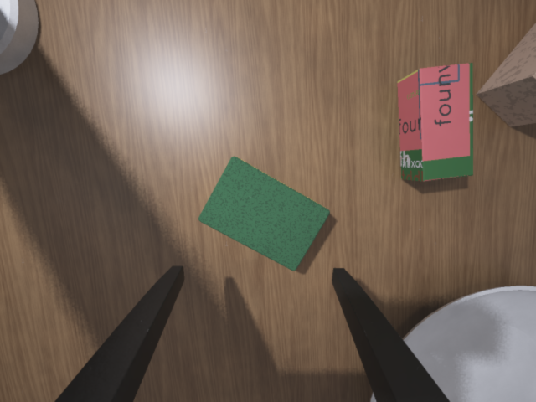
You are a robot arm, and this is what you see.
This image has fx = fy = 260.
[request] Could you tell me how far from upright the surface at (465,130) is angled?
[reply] 90°
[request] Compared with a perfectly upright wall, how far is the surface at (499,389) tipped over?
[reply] 90°
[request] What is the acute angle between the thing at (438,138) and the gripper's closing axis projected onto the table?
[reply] 82°
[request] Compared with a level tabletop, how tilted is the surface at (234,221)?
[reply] 0°
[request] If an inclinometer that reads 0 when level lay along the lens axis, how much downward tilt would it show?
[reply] 82°
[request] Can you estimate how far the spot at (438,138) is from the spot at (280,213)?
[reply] 5.2 inches
